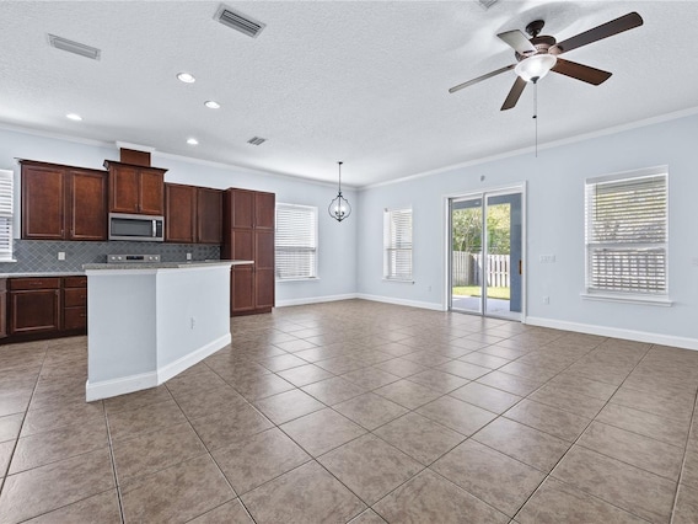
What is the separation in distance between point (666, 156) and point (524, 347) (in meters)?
3.09

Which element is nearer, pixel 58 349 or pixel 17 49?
pixel 17 49

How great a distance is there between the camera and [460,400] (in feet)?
8.72

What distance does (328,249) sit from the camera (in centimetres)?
828

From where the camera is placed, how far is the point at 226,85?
348cm

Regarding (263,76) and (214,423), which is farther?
(263,76)

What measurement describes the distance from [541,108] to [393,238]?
442 centimetres

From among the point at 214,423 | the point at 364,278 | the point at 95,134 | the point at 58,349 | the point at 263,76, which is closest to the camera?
the point at 214,423

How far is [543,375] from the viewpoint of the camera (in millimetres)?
3207

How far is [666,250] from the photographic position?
435 cm

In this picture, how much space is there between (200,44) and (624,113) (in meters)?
5.00

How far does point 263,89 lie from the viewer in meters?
3.56

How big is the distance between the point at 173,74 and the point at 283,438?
11.4ft

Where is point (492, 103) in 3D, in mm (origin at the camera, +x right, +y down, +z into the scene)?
(1690, -1869, 3936)

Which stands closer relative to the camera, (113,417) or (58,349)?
(113,417)

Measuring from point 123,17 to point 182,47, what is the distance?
45 centimetres

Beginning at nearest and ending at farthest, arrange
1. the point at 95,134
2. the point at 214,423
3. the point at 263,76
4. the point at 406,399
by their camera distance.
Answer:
the point at 214,423 < the point at 406,399 < the point at 263,76 < the point at 95,134

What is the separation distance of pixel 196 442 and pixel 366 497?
113 cm

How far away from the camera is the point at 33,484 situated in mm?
1644

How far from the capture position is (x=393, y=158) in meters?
6.14

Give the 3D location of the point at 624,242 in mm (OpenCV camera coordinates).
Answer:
(3838, -265, 4670)

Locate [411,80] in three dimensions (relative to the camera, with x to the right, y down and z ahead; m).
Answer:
(0.63, -1.86, 3.39)

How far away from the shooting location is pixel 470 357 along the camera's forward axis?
3.78 m
